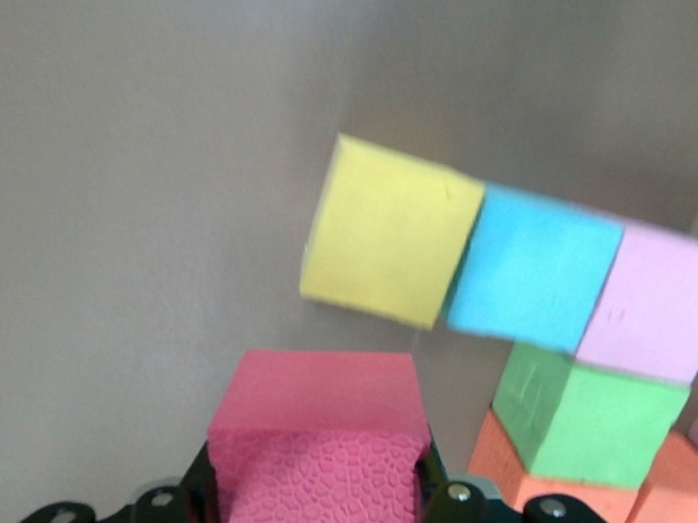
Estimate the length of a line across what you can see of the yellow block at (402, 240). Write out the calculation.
Real size: about 6.0 cm
Opposite edges: (317, 213), (460, 259)
Size in pixels = sqrt((460 - 317)^2 + (259 - 213)^2) = 150 px
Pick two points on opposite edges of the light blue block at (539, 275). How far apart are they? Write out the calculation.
Real size: about 6.1 cm
Opposite edges: (465, 251), (599, 296)
Size in pixels = sqrt((599 - 465)^2 + (296 - 251)^2) = 141 px
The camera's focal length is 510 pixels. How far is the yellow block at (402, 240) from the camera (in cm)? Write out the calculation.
Distance from the camera = focal length * real size / size in pixels = 510 * 6.0 / 150 = 20.4 cm
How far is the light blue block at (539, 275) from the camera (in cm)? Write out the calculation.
Distance from the camera = focal length * real size / size in pixels = 510 * 6.1 / 141 = 22.1 cm
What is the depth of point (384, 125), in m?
0.250
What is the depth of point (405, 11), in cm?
23.5
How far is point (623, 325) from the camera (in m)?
0.218
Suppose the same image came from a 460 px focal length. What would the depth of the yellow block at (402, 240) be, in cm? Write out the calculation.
Distance from the camera = focal length * real size / size in pixels = 460 * 6.0 / 150 = 18.4 cm
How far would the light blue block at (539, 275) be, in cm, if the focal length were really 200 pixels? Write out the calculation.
Distance from the camera = focal length * real size / size in pixels = 200 * 6.1 / 141 = 8.7 cm
